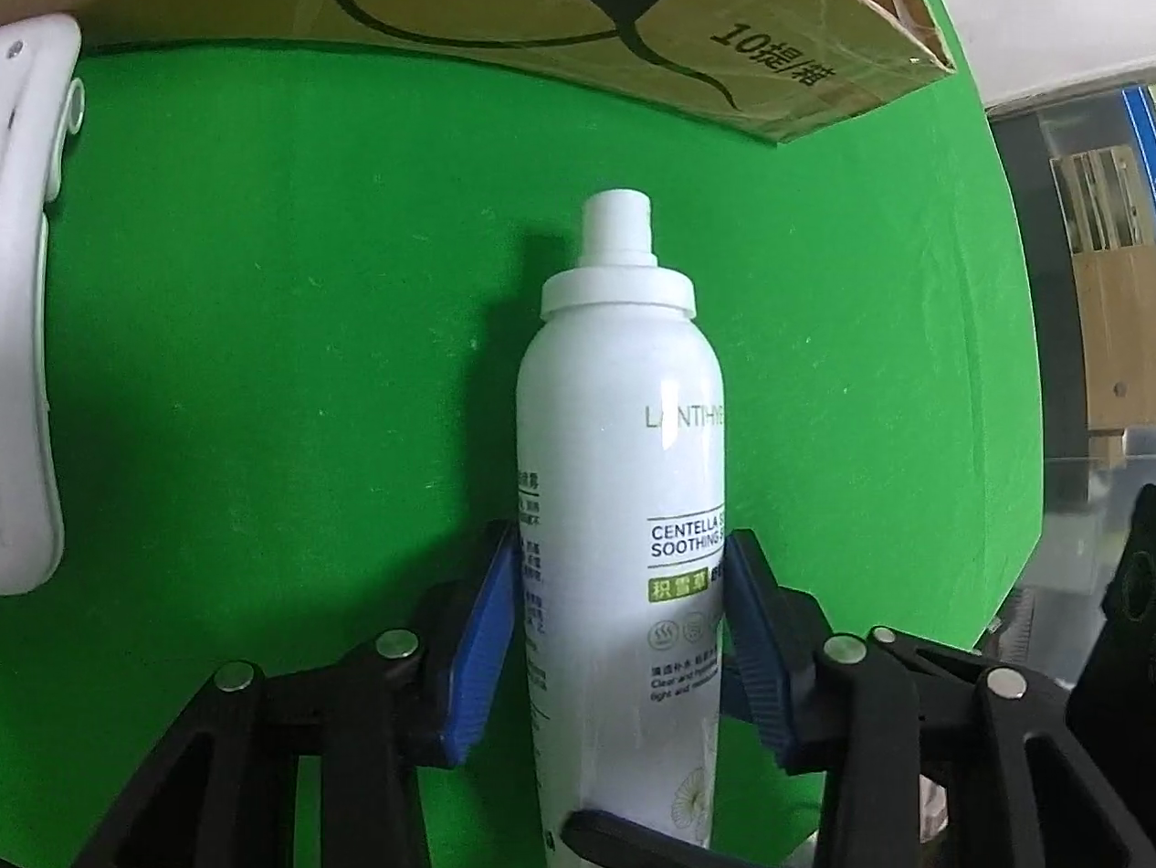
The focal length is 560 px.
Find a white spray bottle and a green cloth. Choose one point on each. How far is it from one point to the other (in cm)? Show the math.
White spray bottle: at (619, 390), depth ≈ 9.5 cm
Green cloth: at (299, 254), depth ≈ 10.0 cm
Gap in the image plane ≈ 7.2 cm
Depth gap = 10.0 - 9.5 = 0.5 cm
Distance = √(gap in the image plane² + depth gap²) = √(7.2² + 0.5²) = 7.2 cm
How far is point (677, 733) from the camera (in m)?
0.097
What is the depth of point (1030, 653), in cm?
181.2
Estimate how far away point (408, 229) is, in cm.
11.5
